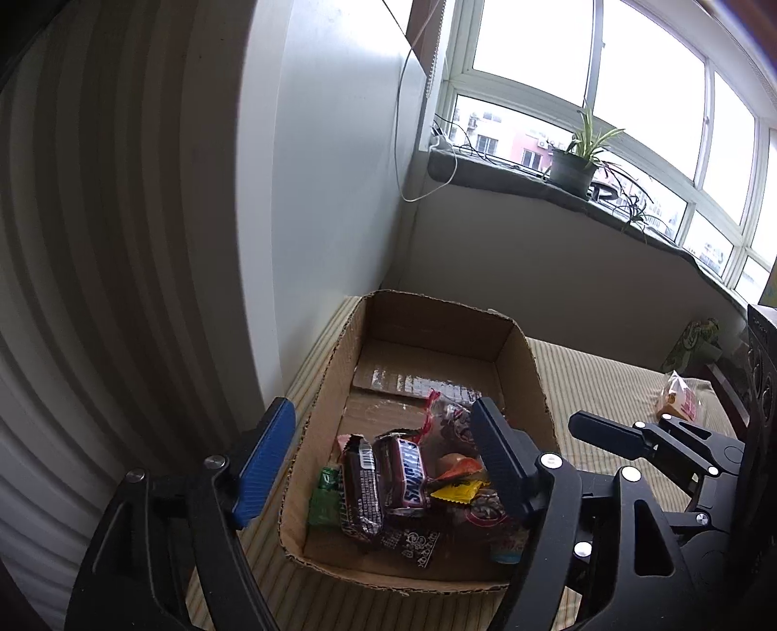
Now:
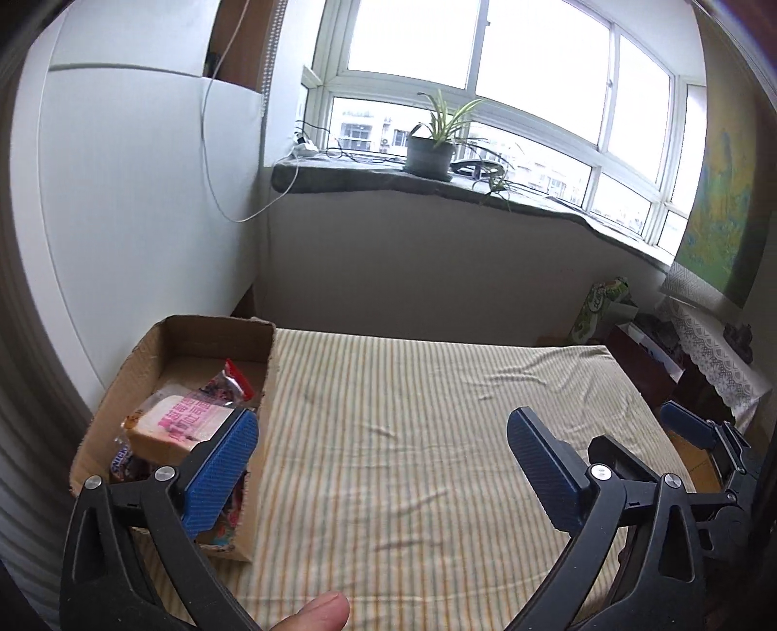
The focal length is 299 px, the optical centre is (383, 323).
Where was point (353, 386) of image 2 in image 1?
[566, 394]
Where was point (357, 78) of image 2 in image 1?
[481, 79]
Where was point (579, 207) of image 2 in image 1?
[673, 241]
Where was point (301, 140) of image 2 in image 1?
[438, 131]
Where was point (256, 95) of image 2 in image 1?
[423, 75]
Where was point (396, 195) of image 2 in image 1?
[549, 206]
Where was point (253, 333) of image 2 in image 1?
[487, 327]
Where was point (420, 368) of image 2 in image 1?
[606, 382]
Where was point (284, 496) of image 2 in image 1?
hidden
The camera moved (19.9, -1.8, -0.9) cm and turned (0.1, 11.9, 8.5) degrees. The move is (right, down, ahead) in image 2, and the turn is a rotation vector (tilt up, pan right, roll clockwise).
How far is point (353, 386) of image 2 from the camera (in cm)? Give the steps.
Match in image 1: (566, 394)
Lens distortion: too large to triangulate
Estimated depth ≈ 35.4 cm
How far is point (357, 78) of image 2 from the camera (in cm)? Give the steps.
Match in image 1: (481, 79)
Lens distortion: too large to triangulate
Estimated depth ≈ 104.8 cm
